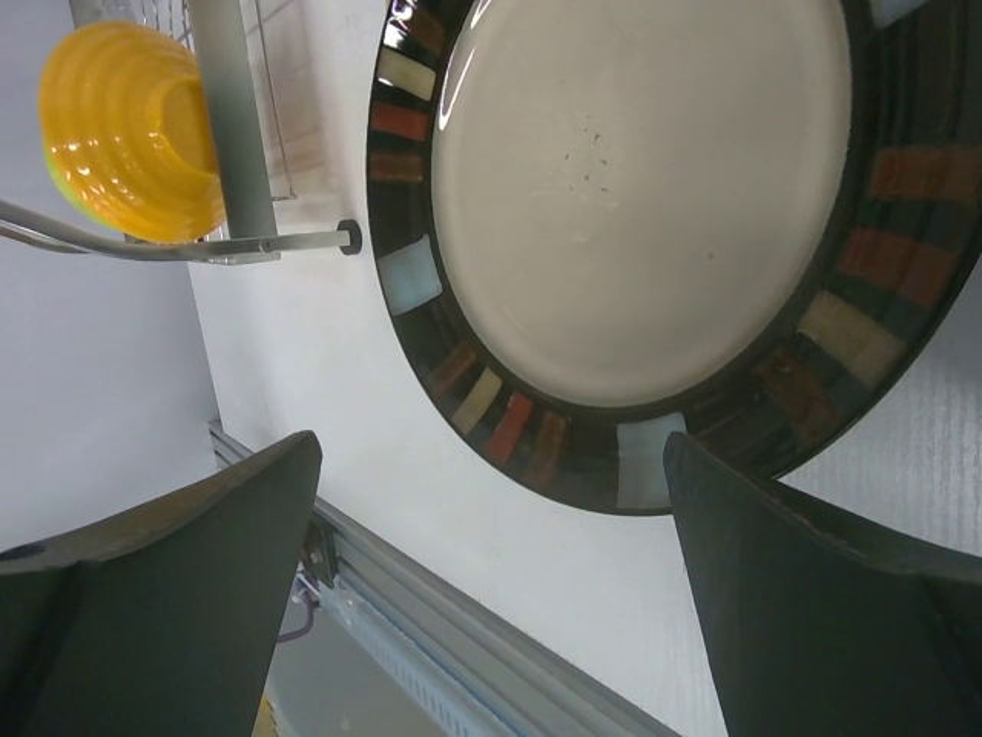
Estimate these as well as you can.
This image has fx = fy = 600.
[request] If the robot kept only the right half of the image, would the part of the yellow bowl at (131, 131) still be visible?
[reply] no
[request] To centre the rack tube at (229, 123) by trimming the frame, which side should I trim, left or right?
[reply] right
